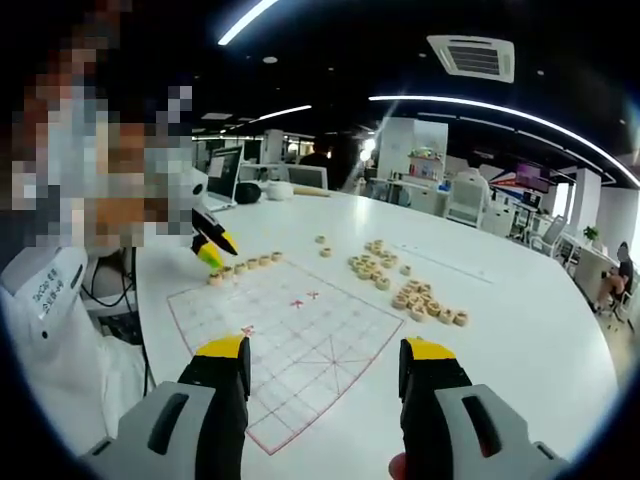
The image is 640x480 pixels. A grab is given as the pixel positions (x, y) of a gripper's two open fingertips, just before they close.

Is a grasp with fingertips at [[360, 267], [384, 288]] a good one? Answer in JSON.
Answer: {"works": false, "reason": "too_narrow"}

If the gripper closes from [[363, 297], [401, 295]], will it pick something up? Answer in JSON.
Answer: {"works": false, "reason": "misses"}

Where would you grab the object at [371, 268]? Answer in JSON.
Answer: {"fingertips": [[343, 266], [383, 267]]}

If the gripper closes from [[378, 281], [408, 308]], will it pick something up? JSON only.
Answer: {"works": false, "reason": "finger_hits_object"}

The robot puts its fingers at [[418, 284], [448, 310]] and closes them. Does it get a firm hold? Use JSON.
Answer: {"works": false, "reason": "slips"}

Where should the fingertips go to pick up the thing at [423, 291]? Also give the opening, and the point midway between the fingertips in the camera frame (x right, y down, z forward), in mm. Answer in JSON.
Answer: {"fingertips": [[393, 292], [427, 322]], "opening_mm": 86, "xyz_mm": [137, 105, 308]}

